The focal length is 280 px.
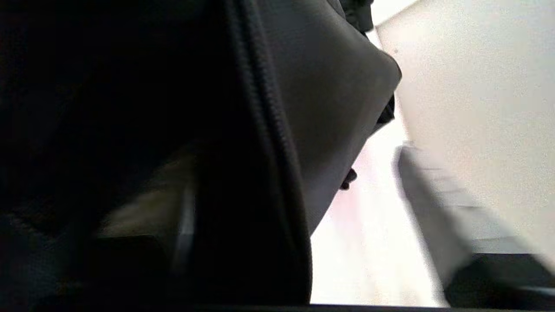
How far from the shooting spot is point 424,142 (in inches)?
18.75

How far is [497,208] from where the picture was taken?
396 mm
